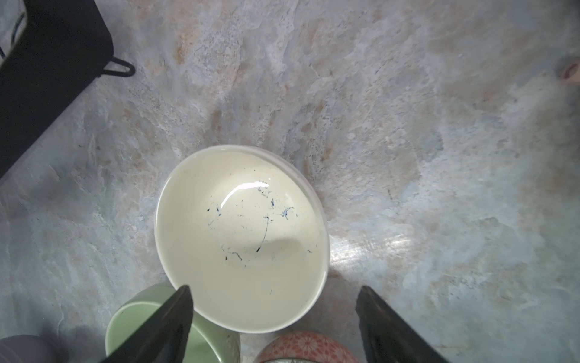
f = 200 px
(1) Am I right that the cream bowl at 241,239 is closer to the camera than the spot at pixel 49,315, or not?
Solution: Yes.
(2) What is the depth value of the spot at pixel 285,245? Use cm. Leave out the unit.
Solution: 17.1
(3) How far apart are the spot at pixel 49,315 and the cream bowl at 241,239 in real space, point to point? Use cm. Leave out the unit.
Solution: 35.0
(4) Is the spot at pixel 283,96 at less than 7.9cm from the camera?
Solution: No.
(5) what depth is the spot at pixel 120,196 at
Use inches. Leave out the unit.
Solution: 8.9
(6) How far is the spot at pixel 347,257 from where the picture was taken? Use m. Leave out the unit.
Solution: 0.177
